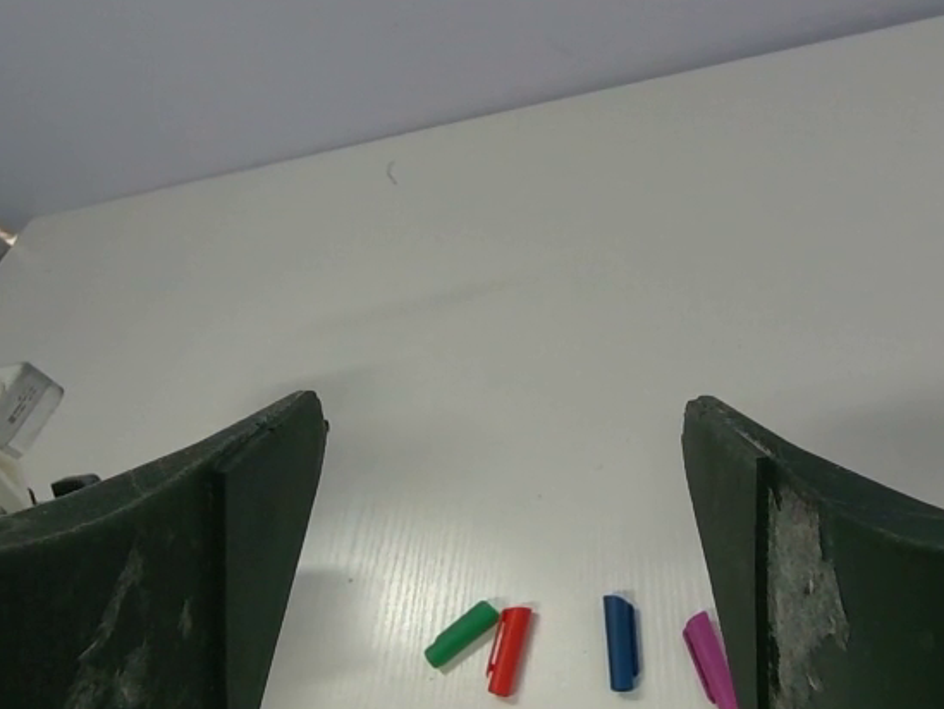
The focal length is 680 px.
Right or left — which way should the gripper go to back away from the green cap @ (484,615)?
Right
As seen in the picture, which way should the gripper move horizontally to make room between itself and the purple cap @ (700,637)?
Left
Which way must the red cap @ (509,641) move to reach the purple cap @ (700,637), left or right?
Right
